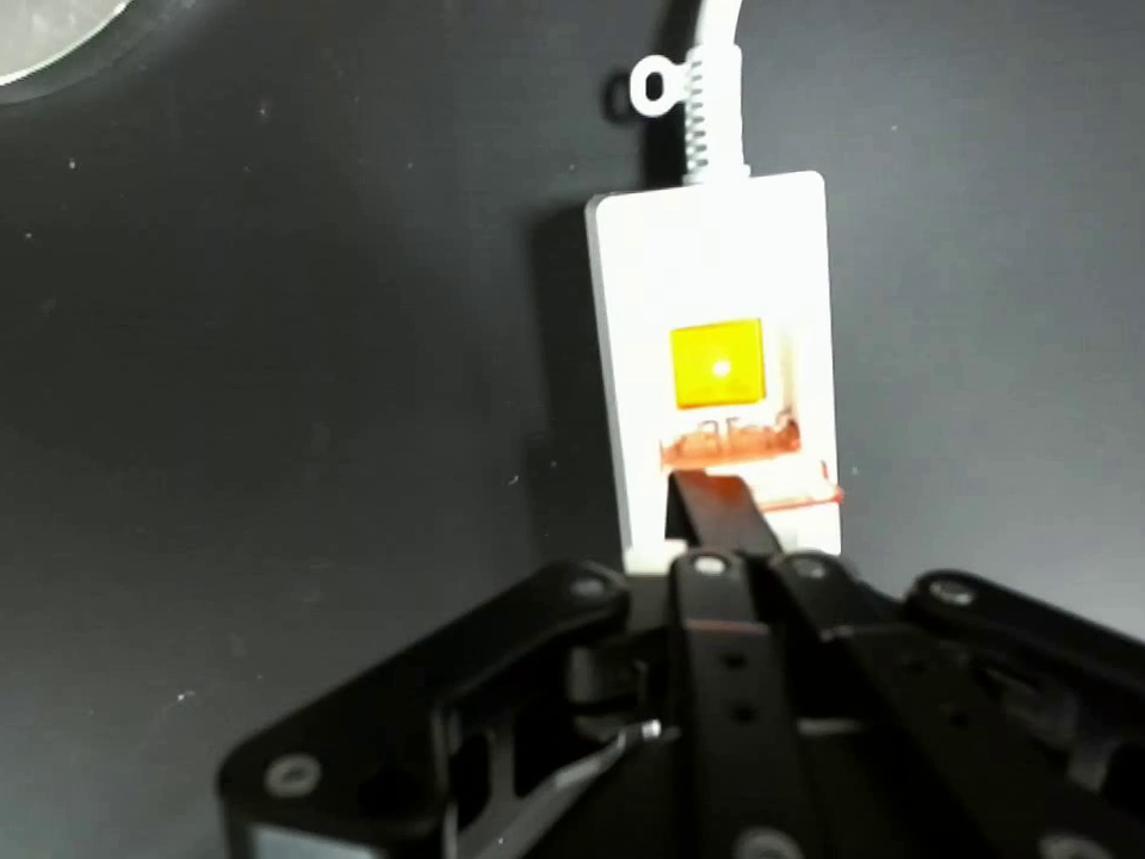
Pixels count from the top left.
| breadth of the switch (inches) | 0.8 |
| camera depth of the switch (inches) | 7.8 |
